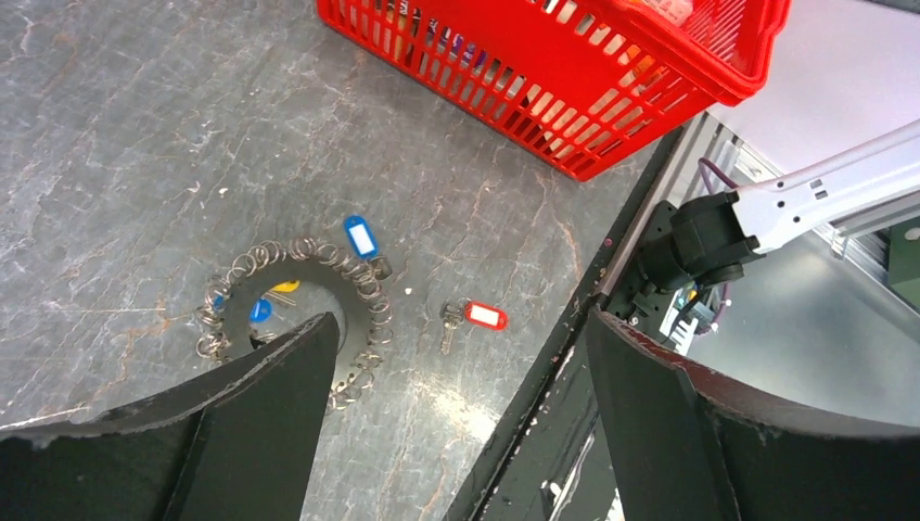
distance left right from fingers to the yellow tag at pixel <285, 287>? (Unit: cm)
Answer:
17 to the left
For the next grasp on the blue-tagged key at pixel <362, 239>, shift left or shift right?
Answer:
left
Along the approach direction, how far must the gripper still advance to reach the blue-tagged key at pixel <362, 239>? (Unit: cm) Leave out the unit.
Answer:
24
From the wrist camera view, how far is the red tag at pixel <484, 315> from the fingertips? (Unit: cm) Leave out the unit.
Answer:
35
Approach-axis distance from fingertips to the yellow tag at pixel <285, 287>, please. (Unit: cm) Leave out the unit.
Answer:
18
